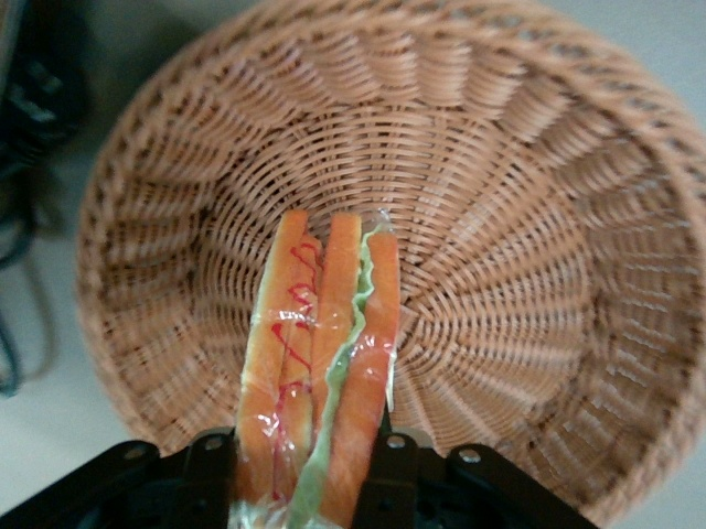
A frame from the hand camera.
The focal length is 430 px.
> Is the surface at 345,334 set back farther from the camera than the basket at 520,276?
No.
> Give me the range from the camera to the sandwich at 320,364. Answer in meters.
Somewhere near 0.131 meters.
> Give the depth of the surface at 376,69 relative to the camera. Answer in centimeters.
Estimated at 17.3 centimeters.
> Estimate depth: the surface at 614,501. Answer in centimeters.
I'd estimate 20.7 centimeters.
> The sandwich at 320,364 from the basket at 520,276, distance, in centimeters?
My estimate is 13.0 centimeters.
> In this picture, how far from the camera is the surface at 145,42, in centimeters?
Looks like 20.9 centimeters.
